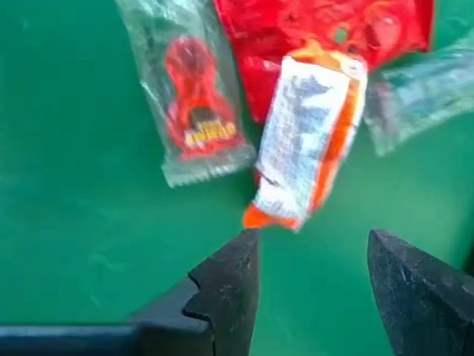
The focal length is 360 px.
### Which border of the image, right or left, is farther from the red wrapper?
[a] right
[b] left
b

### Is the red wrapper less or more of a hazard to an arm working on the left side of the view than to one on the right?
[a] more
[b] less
b

